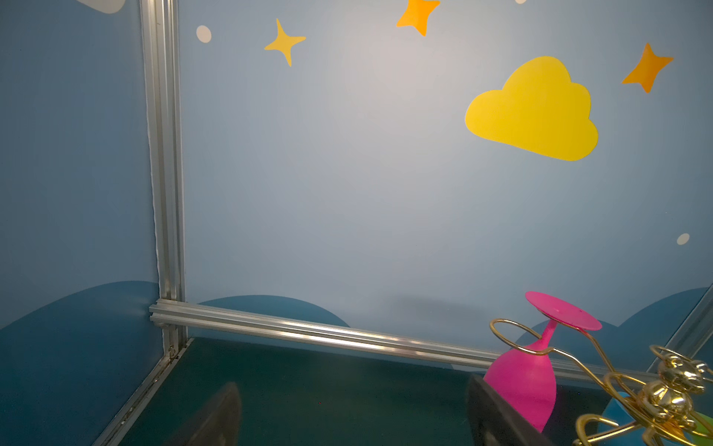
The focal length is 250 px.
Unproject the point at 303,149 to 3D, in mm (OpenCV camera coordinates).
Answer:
(-84, -161, 439)

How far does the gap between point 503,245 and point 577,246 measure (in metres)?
0.16

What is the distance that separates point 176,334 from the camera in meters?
0.51

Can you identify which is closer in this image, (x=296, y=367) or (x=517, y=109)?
(x=517, y=109)

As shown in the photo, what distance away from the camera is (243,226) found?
1.586 ft

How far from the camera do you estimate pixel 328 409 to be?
17.56 inches

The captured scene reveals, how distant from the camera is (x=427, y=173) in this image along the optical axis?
1.509ft

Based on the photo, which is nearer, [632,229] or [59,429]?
[59,429]

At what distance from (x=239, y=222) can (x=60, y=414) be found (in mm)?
332

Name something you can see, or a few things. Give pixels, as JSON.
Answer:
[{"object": "pink plastic wine glass", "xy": [520, 382]}]

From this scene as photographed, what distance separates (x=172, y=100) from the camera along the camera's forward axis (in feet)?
1.31

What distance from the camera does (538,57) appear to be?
400mm

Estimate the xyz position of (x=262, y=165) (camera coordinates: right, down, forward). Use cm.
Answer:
(-15.8, -13.7, 44.6)

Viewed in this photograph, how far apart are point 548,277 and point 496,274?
123 mm

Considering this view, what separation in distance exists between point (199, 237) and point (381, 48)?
1.468 ft

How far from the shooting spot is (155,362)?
1.543 feet

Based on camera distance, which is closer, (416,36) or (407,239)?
(416,36)

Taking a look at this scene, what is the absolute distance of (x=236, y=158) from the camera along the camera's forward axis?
1.447 feet
